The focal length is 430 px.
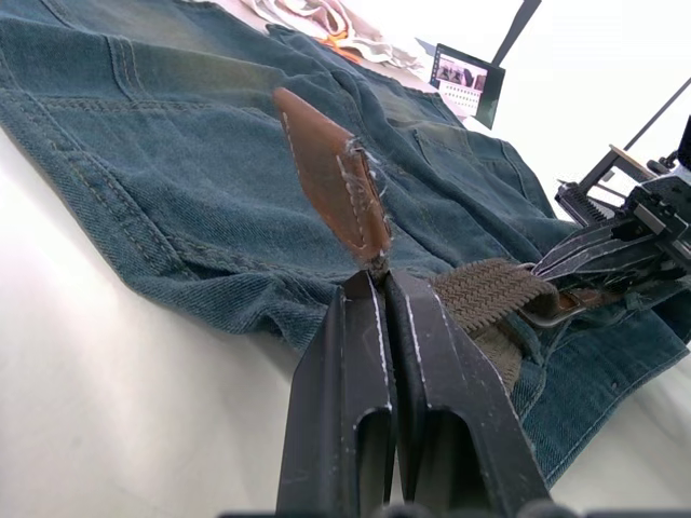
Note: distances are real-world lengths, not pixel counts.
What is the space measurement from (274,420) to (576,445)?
0.449 ft

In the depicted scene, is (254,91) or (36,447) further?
(254,91)

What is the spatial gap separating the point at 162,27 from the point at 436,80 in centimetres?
82.0

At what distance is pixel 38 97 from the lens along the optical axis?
0.629ft

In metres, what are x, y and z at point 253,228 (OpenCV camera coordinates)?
(-0.041, -0.014, 0.189)

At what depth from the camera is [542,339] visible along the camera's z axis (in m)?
0.21

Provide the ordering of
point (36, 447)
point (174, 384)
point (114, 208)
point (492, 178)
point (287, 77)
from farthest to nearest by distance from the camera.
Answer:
point (492, 178) → point (287, 77) → point (114, 208) → point (174, 384) → point (36, 447)

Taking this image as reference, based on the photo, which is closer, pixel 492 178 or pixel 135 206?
pixel 135 206

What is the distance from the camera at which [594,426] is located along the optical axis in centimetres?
20.1

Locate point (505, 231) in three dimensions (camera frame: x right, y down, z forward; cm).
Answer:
(11.8, -2.0, 31.0)

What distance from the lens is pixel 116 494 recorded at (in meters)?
0.10

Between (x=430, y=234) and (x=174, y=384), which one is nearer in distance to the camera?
(x=174, y=384)

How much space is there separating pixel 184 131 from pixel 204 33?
188mm

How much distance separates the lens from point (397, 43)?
2.379 ft

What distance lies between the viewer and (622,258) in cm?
22.5

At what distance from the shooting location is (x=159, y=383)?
129mm

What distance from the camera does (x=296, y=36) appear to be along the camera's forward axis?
0.47 metres

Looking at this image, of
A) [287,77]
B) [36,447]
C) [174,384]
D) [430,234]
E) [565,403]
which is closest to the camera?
[36,447]

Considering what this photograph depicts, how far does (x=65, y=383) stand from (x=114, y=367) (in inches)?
0.52

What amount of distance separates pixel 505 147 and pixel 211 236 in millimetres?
447

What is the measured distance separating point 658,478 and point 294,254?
0.680 ft

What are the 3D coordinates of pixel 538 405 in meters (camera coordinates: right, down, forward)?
(0.084, 0.063, 0.182)

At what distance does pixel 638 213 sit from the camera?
23.3cm
